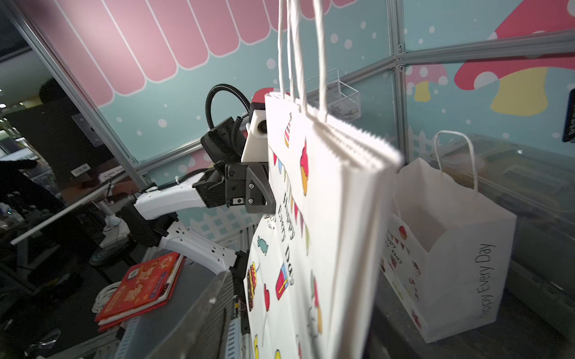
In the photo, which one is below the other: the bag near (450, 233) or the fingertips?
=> The fingertips.
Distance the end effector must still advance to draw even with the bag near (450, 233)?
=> 176 mm.
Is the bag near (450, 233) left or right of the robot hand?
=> Right.
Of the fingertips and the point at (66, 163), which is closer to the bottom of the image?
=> The fingertips.
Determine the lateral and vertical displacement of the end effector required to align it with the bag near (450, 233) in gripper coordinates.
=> 253 mm right; 126 mm down.
